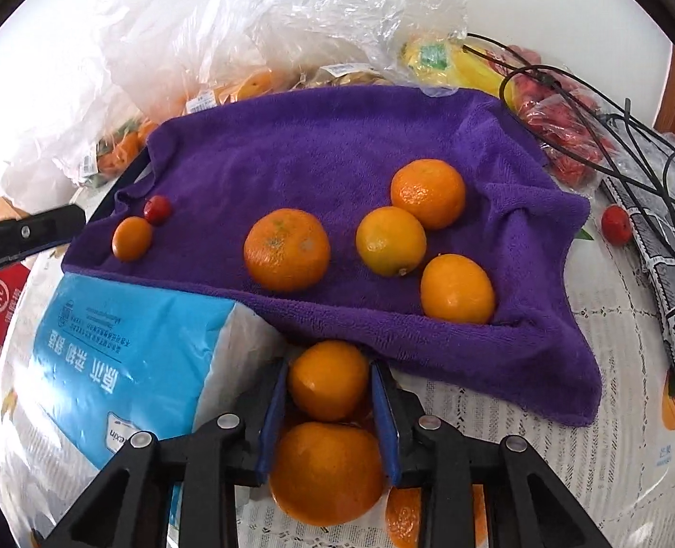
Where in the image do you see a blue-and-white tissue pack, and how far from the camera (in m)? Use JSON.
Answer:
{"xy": [123, 349], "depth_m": 0.086}

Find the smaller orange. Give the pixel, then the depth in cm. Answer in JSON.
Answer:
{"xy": [328, 380], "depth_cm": 10.2}

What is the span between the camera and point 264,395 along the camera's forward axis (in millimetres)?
88

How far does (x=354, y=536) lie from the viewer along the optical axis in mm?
88

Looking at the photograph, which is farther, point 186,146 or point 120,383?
point 186,146

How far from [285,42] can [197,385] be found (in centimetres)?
27.8

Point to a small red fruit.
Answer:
(615, 224)

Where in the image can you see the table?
(561, 467)

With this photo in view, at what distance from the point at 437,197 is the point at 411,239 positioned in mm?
31

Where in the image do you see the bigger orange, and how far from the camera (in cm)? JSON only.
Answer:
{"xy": [325, 473], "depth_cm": 7.8}

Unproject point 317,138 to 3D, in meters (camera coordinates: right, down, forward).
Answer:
(-0.016, -0.114, 0.229)

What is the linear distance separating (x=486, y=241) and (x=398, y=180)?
2.23 inches

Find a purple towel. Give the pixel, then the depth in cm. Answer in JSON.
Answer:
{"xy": [323, 158], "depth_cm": 21.1}

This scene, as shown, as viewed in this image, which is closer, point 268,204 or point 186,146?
point 268,204

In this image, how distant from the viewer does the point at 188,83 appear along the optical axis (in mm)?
241

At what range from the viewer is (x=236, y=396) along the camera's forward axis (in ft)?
0.311

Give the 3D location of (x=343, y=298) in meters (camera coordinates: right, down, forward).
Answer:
(0.003, 0.012, 0.146)

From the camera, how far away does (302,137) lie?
235 millimetres

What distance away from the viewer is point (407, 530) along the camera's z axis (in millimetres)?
67

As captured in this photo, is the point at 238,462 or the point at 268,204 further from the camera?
the point at 268,204

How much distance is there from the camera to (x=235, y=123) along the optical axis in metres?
0.255

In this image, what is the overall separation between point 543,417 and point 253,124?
31.6cm

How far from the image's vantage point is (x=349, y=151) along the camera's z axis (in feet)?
0.692
